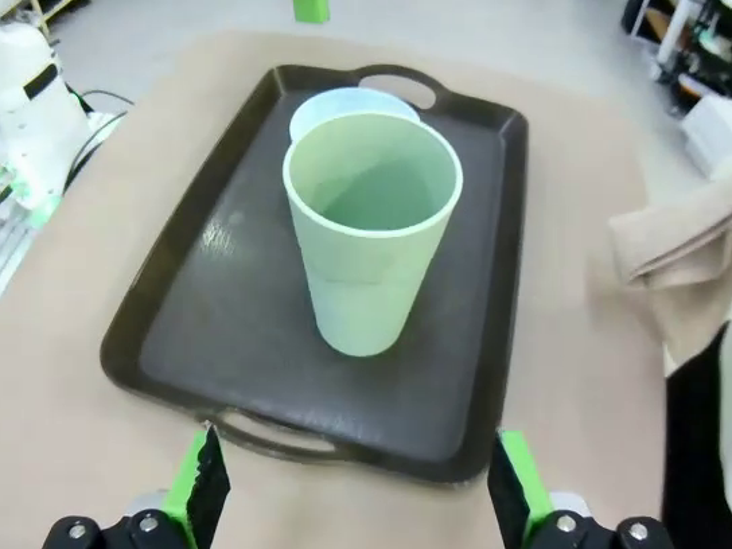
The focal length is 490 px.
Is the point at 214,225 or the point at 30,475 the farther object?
the point at 214,225

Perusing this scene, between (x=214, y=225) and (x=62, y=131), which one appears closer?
(x=214, y=225)

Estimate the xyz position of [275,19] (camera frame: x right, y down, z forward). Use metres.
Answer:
(-0.453, -1.311, 2.241)

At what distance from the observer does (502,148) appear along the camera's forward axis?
477mm

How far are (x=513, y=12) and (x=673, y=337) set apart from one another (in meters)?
2.64

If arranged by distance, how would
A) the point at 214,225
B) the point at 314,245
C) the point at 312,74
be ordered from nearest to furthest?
the point at 314,245, the point at 214,225, the point at 312,74

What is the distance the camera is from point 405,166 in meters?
0.27

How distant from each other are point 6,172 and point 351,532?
66.0cm

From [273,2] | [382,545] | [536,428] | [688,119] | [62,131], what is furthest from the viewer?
[273,2]

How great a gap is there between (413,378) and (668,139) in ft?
7.18

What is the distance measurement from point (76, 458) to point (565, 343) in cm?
38.4

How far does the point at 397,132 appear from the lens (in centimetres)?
25.5

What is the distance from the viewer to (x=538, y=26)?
2350mm

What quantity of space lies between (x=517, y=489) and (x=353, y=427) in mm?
223

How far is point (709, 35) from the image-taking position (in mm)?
1766

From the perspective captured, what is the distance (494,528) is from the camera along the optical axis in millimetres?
283

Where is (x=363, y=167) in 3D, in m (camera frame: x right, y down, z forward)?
(-0.001, -0.062, 0.277)

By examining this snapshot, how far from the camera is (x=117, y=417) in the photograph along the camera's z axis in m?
0.32

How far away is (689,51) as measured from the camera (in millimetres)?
1937

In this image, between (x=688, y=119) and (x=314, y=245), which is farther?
(x=688, y=119)

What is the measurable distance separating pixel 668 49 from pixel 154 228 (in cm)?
267.2

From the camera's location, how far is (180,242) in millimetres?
389

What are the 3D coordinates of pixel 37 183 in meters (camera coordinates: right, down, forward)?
(-0.460, -0.135, 0.570)
